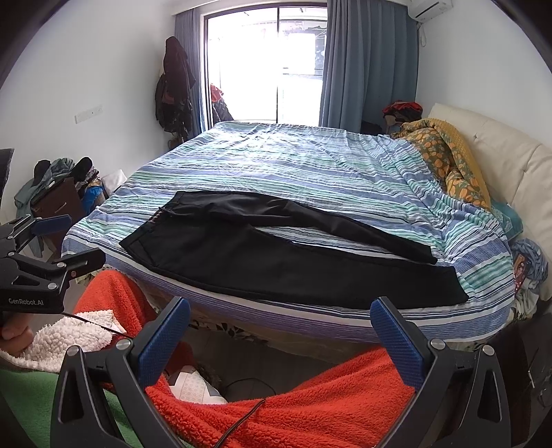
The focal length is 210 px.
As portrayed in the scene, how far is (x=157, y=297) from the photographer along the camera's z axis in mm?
479

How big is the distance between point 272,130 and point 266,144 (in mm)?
438

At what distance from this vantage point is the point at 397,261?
49.1cm

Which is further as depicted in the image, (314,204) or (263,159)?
(263,159)

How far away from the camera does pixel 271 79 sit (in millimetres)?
2477

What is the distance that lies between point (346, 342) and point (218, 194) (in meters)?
0.625

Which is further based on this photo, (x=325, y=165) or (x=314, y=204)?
(x=325, y=165)

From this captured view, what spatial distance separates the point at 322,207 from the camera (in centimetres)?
69.0

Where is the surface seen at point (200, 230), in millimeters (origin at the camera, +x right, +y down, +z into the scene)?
(-220, -20, 575)

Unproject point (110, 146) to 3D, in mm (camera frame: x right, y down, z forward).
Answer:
(-1734, -936, 1536)

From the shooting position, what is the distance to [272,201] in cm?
68.9

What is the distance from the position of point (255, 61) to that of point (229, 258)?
3.264 metres

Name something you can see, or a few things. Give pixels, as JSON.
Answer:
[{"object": "cluttered brown cabinet", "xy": [59, 203]}]

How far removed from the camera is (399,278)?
443mm

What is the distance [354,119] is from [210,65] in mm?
2251

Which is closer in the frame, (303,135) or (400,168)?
(400,168)

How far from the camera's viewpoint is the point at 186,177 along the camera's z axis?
0.864m

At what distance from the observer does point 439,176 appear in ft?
2.655
